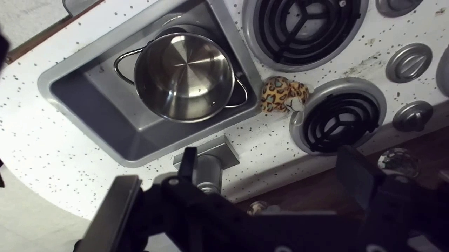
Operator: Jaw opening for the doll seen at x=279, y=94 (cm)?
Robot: About 6.2 centimetres
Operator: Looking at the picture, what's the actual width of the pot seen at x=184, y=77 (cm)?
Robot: About 12.8 centimetres
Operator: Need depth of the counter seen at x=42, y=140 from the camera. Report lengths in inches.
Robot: About 14.9 inches
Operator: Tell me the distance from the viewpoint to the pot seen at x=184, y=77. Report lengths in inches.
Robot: About 13.8 inches
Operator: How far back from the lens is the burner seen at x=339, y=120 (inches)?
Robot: About 14.4 inches
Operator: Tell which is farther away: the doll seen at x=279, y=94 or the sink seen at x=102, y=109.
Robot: The sink
